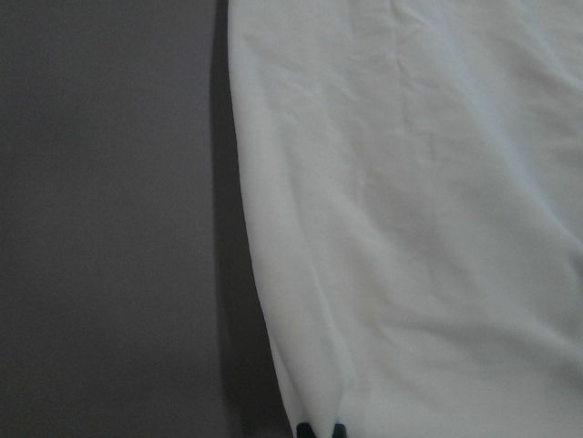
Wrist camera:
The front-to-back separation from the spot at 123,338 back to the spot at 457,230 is 1.1 inches.
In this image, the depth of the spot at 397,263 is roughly 7.3 inches.
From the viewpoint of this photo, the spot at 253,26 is 8.0 inches away.
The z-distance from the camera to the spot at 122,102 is 7.3 inches.
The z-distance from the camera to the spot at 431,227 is 7.5 inches.
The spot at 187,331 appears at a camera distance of 6.7 inches.
